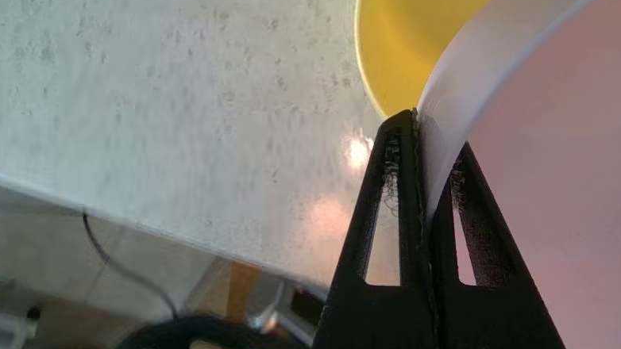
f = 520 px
In this photo, of point <6, 242> and point <144, 188>, the more distant one is point <6, 242>.
A straight line from point <92, 177> to point <6, 242> would be 46.3 inches long.
By my estimate, point <92, 177> is 9.7 inches from the camera.
From the viewpoint of this photo, point <586, 197> is 6.4 inches away.
A straight line from point <204, 109> to point <144, 188> would be 2.2 inches long.
